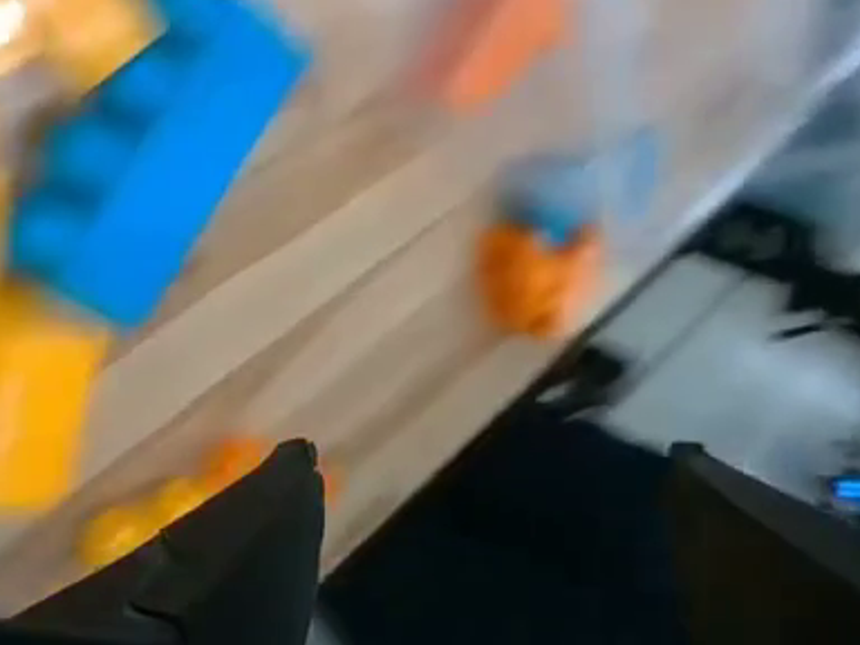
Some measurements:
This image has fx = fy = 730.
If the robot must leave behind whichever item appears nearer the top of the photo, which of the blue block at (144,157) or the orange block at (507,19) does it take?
the blue block
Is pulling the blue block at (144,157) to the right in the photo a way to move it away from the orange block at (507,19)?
no
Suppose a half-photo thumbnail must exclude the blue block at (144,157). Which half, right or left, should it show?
right
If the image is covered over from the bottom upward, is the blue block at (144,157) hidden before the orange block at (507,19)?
yes
